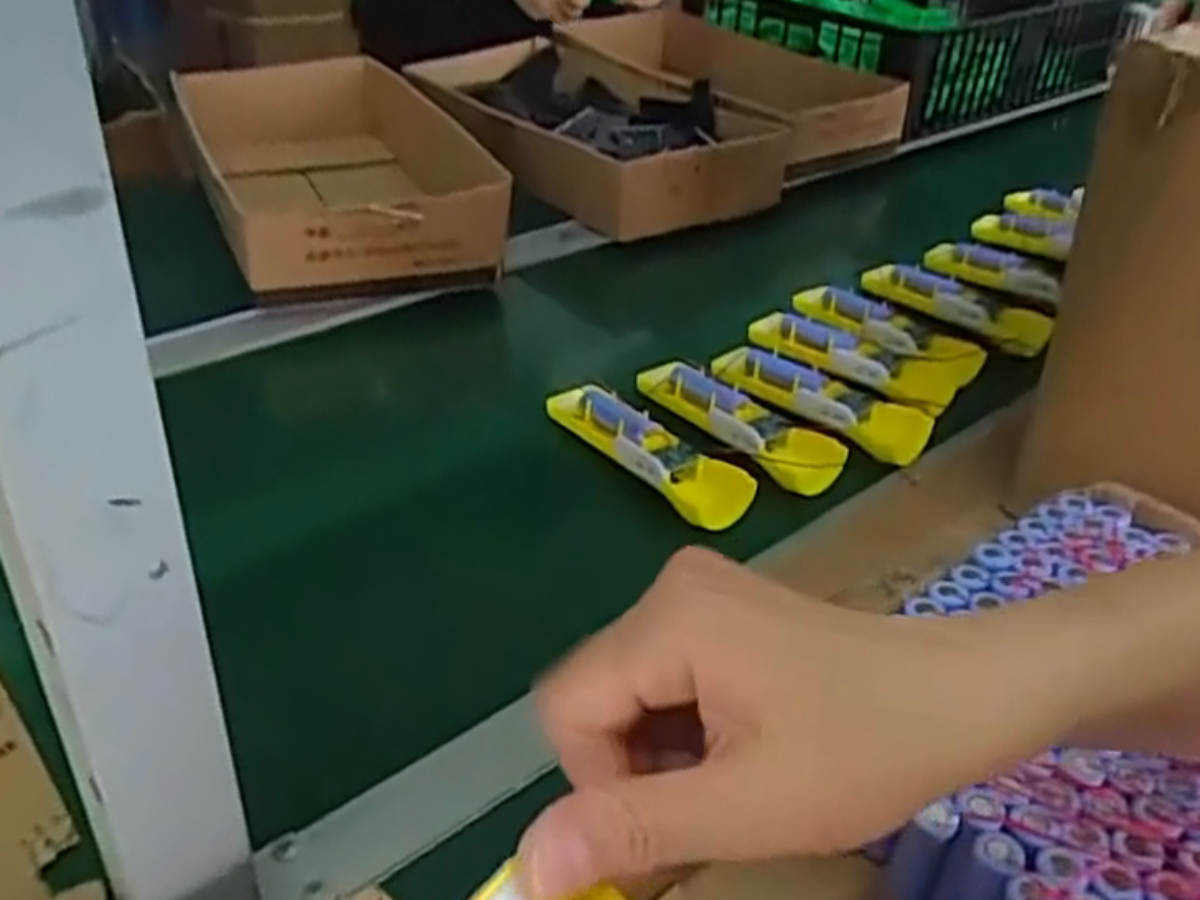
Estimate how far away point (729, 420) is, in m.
0.698
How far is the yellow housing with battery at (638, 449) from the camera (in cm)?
67.8
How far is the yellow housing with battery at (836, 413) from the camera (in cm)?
74.0
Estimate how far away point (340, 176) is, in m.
0.888
